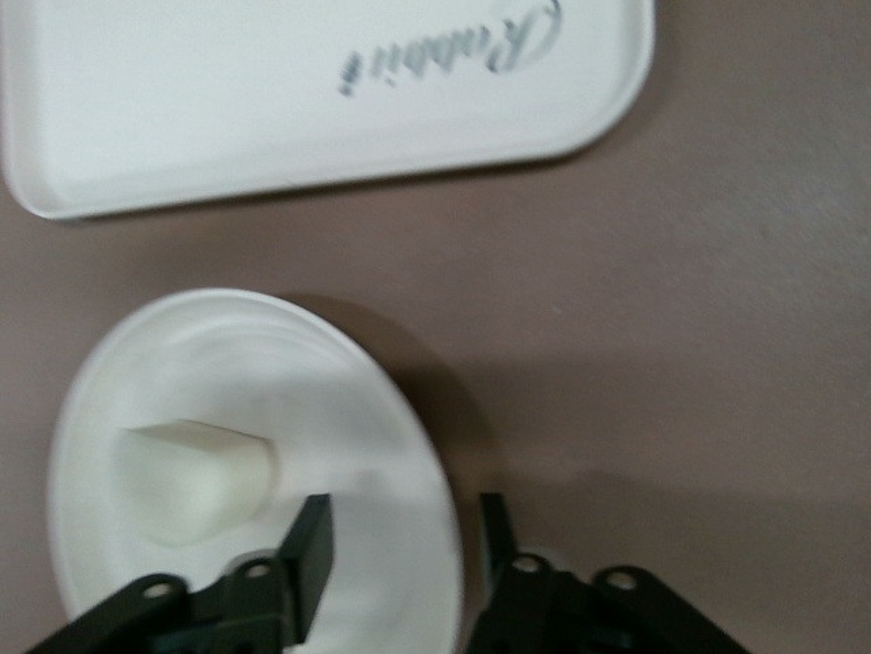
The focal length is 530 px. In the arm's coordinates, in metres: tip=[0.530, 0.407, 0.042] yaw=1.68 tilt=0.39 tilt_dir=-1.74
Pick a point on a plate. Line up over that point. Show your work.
Plate: at (240, 361)
Where the gripper would land: (431, 498)
Offset right in the picture ≈ -0.080 m
Offset up in the picture ≈ 0.047 m
Picture right, in the arm's axes = (cos(yaw), sin(yaw)) = (cos(1.68), sin(1.68)) = (-0.109, 0.994)
Picture up, in the arm's axes = (-sin(yaw), cos(yaw)) = (-0.994, -0.109)
Move = offset right × picture right + offset up × picture up = -0.080 × (-0.109, 0.994) + 0.047 × (-0.994, -0.109) = (-0.038, -0.085) m
Target = tip + move = (0.530, 0.407) + (-0.038, -0.085) = (0.492, 0.322) m
Length of the move = √((-0.038)² + (-0.085)²) = 0.093 m
Lined up before the move (within 0.02 m)? 0.093 ≥ 0.02, so no
